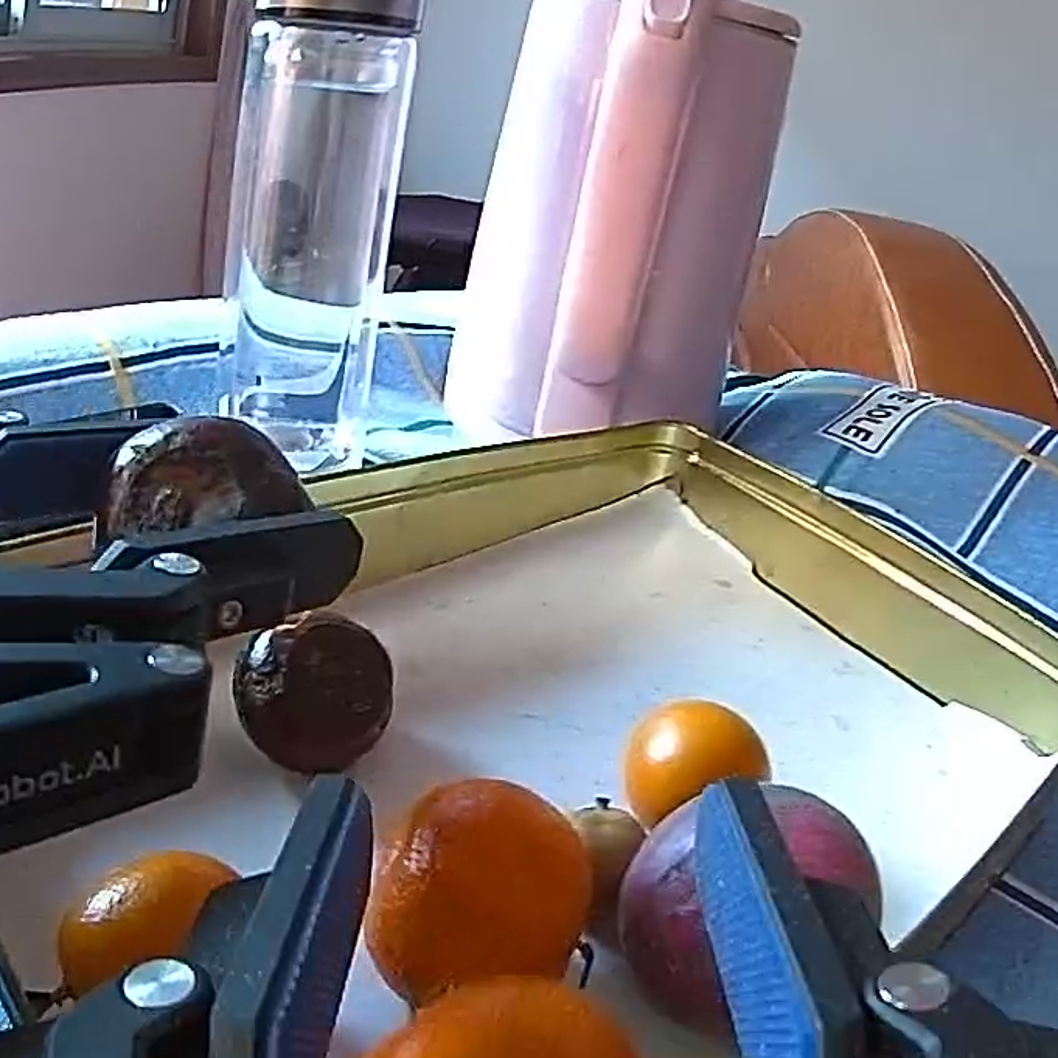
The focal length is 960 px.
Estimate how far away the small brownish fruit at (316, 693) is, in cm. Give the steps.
Real size ≈ 4.0 cm
Endpoints: (242, 727), (390, 660)
Size in pixels = sqrt((390 - 242)^2 + (727 - 660)^2) = 162 px
Distance from the camera = focal length * real size / size in pixels = 960 * 4.0 / 162 = 23.7 cm
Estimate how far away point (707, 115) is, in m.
0.353
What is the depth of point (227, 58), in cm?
191.8
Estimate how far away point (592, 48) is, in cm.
35.3
